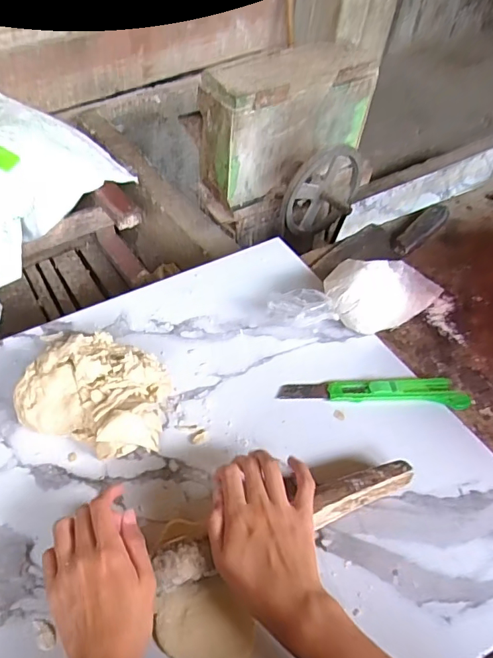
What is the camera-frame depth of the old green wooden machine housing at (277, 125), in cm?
102.1
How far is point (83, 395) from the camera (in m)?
0.481
